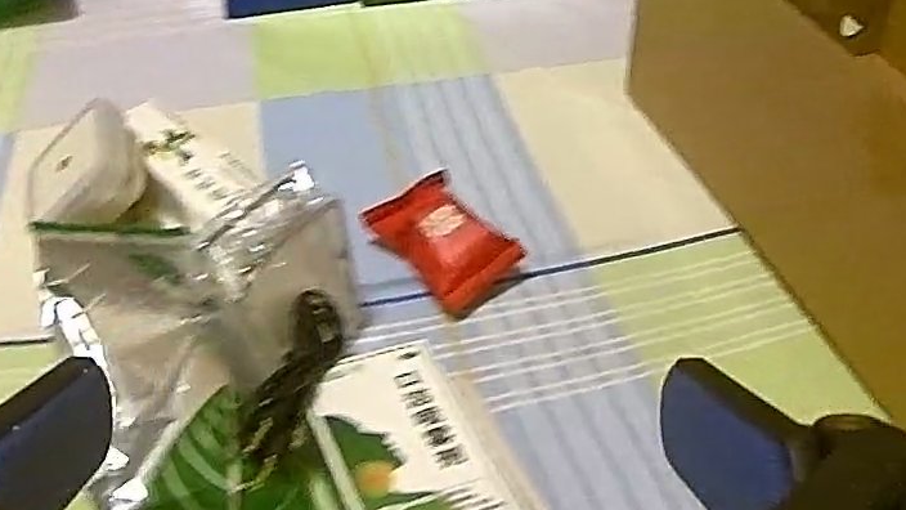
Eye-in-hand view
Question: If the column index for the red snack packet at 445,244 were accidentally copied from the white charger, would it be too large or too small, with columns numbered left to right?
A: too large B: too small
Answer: B

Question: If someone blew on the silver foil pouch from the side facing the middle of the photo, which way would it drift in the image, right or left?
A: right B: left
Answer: B

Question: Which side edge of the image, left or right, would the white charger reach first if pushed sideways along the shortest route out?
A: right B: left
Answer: B

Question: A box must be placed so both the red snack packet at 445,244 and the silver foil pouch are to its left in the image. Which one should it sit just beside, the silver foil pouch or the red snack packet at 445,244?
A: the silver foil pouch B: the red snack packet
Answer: B

